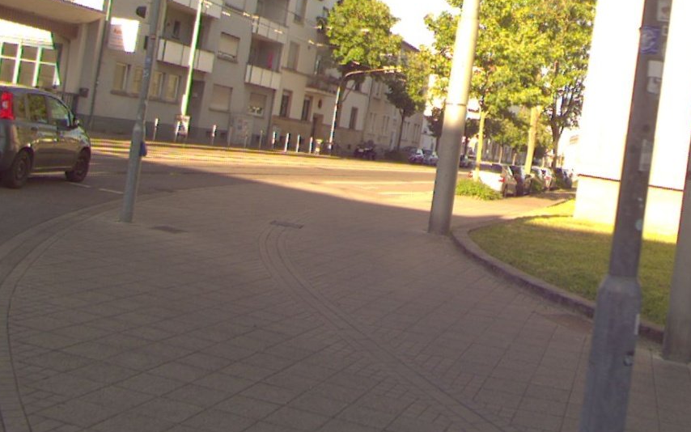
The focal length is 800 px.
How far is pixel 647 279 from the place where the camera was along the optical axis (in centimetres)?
1107

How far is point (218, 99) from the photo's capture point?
45955 mm

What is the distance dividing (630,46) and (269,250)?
15.7m

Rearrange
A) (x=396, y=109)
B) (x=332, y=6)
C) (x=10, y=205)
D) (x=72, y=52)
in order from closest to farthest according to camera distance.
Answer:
(x=10, y=205)
(x=72, y=52)
(x=332, y=6)
(x=396, y=109)

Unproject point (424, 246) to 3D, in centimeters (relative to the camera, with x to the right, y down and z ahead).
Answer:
(130, 47, 1299)

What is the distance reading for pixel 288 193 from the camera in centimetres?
1971

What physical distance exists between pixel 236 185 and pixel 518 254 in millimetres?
9492

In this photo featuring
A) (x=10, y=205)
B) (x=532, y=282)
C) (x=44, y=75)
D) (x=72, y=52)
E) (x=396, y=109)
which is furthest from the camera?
(x=396, y=109)

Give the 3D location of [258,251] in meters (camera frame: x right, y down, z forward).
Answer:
(-1.04, 0.41, 10.28)

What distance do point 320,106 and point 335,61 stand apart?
284 inches

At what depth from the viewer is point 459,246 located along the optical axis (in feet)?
42.0

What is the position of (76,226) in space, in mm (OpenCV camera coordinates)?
(-3173, 96, 10274)

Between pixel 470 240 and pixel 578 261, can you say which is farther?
pixel 470 240

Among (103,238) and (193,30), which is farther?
(193,30)

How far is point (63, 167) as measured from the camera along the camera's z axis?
14.5 metres

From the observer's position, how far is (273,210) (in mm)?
15535

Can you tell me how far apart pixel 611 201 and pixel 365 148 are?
1550 inches

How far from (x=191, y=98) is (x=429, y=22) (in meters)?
19.0

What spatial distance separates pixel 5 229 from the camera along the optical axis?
9.37 meters

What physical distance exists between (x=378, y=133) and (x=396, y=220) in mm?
56010

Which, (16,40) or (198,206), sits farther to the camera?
(16,40)

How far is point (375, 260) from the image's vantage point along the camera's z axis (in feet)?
35.4

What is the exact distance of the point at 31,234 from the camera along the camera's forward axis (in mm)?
9394
